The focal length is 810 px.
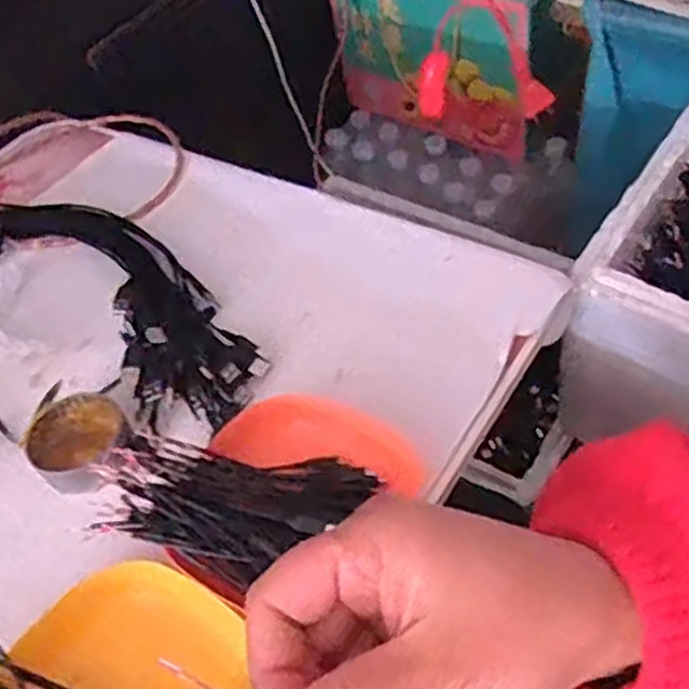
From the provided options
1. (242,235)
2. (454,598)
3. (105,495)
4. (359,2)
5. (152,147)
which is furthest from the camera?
(359,2)

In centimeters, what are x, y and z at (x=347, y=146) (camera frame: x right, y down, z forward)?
(0.6, -30.5, 124.6)

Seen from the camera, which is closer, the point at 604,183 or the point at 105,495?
the point at 105,495

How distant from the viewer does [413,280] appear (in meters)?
0.63

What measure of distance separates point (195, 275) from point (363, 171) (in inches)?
21.83

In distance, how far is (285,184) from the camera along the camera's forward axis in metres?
0.73

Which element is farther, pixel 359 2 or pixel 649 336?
pixel 359 2

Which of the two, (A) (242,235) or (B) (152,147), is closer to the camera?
(A) (242,235)

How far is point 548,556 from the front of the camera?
0.26 m

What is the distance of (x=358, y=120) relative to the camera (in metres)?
1.25

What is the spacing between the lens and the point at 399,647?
237 millimetres

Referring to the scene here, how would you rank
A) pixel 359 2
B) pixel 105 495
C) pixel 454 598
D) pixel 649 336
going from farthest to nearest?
pixel 359 2
pixel 649 336
pixel 105 495
pixel 454 598

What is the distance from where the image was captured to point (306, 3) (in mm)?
1104

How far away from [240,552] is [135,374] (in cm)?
18.3

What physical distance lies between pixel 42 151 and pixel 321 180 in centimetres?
43.5

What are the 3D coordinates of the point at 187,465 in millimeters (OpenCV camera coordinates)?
(-96, 75, 508)

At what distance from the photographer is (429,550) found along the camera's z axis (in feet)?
0.81

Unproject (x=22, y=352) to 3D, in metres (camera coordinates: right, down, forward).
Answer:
(-0.241, 0.006, 0.630)

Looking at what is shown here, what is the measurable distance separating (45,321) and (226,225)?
16.6cm

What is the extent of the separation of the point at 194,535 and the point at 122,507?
0.152 feet

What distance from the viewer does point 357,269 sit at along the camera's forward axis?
64.5cm

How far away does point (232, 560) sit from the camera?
46.2 cm

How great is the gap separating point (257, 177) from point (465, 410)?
0.33 meters
